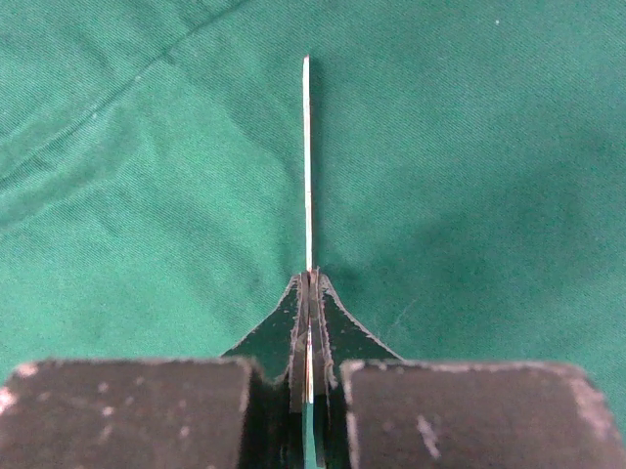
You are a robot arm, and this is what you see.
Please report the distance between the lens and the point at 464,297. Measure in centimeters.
It's roughly 15.6 cm from the lens.
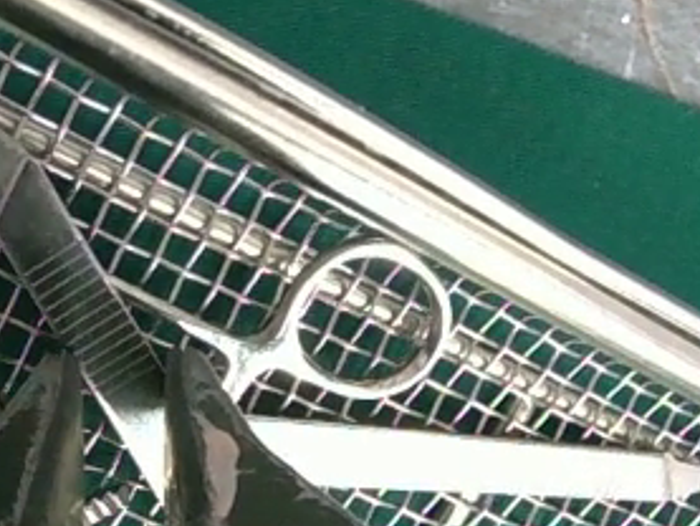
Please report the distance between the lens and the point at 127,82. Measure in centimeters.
It's roughly 14.1 cm from the lens.
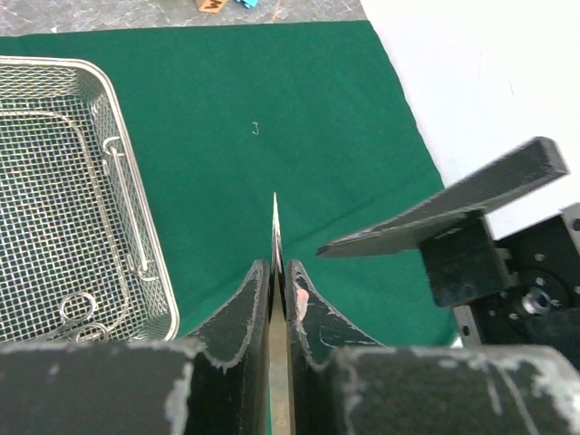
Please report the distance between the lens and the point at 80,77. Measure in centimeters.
It's roughly 33.3 cm from the lens.
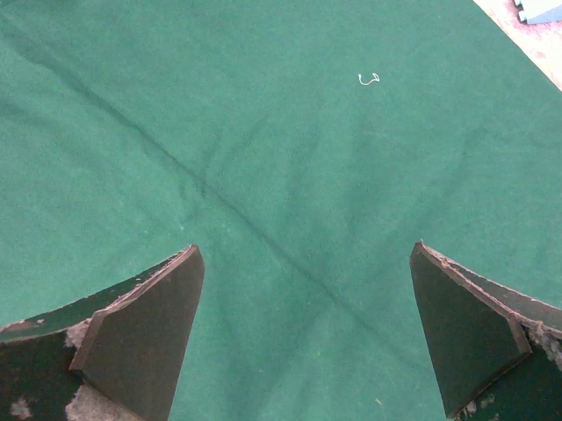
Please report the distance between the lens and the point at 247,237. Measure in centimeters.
It's roughly 27.7 cm from the lens.
